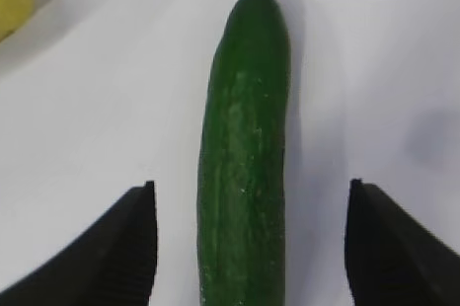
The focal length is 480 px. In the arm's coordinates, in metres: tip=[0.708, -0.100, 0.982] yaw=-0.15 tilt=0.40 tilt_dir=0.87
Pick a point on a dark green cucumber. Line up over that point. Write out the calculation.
Dark green cucumber: pixel (241, 158)
Spot straight below the gripper: (185, 138)
Gap right in the picture ≈ 0.020 m
Gap up in the picture ≈ -0.003 m
Picture right, in the arm's axes = (cos(yaw), sin(yaw)) = (cos(-0.15), sin(-0.15)) = (0.989, -0.149)
Picture up, in the arm's axes = (-sin(yaw), cos(yaw)) = (0.149, 0.989)
Move = gap right · picture right + gap up · picture up = 0.020 · (0.989, -0.149) + (-0.003) · (0.149, 0.989) = (0.019, -0.006) m
Goal = tip + move = (0.708, -0.100) + (0.019, -0.006) = (0.727, -0.106) m
Distance to move = √(0.019² + (-0.006)²) = 0.01992 m
Lined up before moving (within 0.02 m)? 0.01992 < 0.02, so yes
